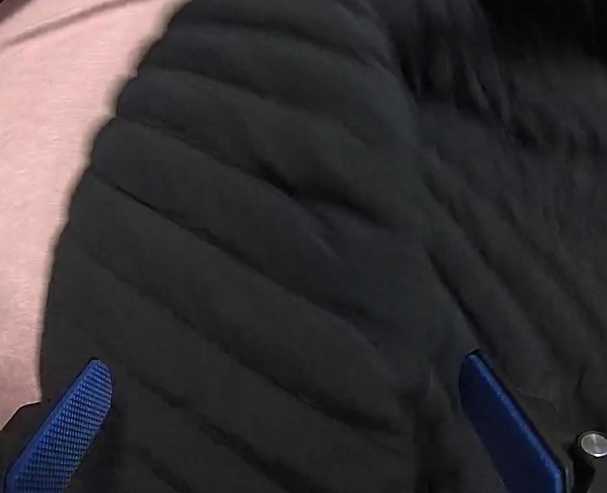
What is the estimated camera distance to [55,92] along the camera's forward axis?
0.813ft

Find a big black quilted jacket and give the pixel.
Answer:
(287,213)

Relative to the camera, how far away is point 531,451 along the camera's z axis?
72 mm

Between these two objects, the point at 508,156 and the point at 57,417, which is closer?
the point at 57,417

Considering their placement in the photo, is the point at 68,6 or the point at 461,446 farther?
the point at 68,6

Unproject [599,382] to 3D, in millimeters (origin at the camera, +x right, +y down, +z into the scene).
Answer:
(130, 61, 152)

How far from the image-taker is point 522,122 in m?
0.21

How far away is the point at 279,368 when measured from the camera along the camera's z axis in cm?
11.8

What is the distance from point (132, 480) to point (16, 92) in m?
0.28

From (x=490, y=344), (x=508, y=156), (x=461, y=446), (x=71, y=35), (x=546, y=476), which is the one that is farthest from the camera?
(x=71, y=35)

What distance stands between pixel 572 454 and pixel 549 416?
0.041 feet

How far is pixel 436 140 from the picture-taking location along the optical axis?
0.21 meters

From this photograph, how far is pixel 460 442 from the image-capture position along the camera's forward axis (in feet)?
0.46

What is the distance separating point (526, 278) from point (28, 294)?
243mm

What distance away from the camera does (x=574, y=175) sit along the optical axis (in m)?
0.20

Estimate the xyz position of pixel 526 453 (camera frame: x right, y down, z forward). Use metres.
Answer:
(0.046, 0.043, 0.074)

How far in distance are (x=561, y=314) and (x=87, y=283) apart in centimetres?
19.2

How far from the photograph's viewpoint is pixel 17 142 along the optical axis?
0.23 m
